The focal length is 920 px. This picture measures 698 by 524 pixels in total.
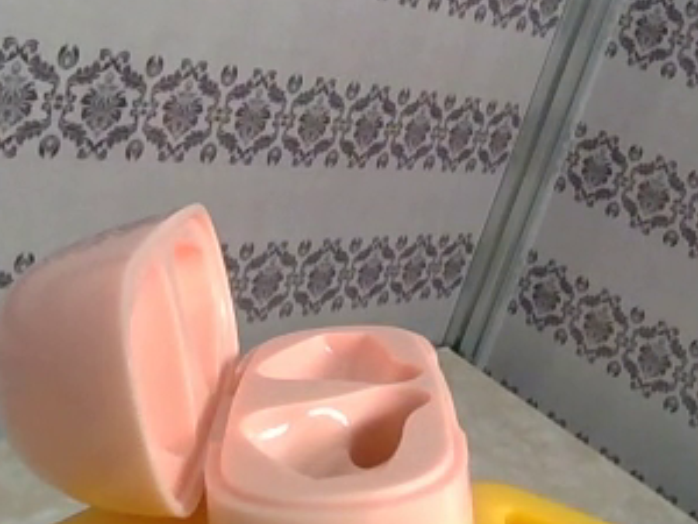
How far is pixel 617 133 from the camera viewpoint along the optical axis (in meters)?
0.829

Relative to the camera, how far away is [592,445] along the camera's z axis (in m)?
0.866

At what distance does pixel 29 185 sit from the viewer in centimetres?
54.0

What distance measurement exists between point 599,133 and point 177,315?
0.811m

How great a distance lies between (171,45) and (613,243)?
0.464 m

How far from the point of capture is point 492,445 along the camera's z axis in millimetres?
741

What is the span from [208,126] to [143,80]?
0.214ft

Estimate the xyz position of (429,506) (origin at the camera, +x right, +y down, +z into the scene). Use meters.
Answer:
(0.006, 0.017, 0.065)

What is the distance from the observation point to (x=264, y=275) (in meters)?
0.717

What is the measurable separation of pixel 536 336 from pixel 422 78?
0.989ft

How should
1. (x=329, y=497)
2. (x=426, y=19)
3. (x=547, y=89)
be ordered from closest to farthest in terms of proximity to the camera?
1. (x=329, y=497)
2. (x=426, y=19)
3. (x=547, y=89)

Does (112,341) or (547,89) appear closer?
(112,341)

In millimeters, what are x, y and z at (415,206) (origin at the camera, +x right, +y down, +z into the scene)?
(59, -50, 810)

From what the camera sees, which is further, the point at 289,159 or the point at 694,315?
the point at 694,315

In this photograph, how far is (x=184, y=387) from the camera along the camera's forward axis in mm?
77

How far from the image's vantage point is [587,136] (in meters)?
0.850

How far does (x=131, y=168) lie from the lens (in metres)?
0.586

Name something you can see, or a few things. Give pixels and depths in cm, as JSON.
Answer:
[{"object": "pale pink charging case", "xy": [340, 522], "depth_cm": 6.3}]
